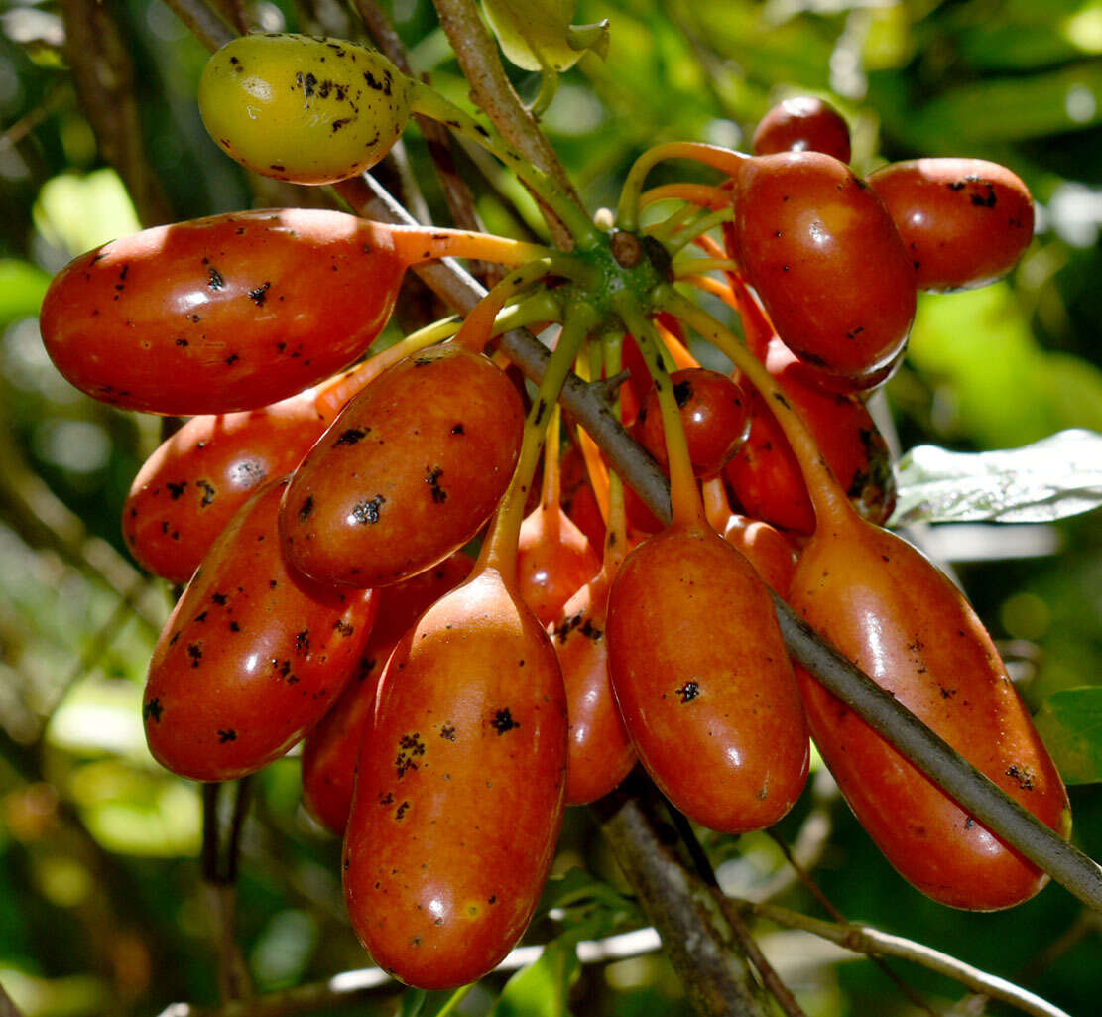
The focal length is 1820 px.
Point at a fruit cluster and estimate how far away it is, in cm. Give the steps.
Pixel: (457, 459)
Edges: (49, 344), (998, 660)
Apparent span = √((998 - 49)² + (660 - 344)²) = 1000 px
Actual span ≈ 6.5 cm
Distance from the camera = focal length · actual span / apparent span = 1820 · 6.5 / 1000 = 11.8 cm
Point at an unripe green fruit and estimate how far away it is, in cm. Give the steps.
Pixel: (304, 106)
Edges: (199, 92), (407, 117)
Apparent span = √((407 - 199)² + (117 - 92)²) = 209 px
Actual span ≈ 1.3 cm
Distance from the camera = focal length · actual span / apparent span = 1820 · 1.3 / 209 = 11.3 cm
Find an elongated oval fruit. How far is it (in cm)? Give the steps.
Pixel: (456, 788)
Edges: (424, 986), (496, 573)
Apparent span = √((496 - 424)² + (986 - 573)²) = 419 px
Actual span ≈ 2.5 cm
Distance from the camera = focal length · actual span / apparent span = 1820 · 2.5 / 419 = 10.9 cm
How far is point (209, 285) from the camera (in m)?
0.117
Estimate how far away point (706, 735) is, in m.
0.108
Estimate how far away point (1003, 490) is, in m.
0.151
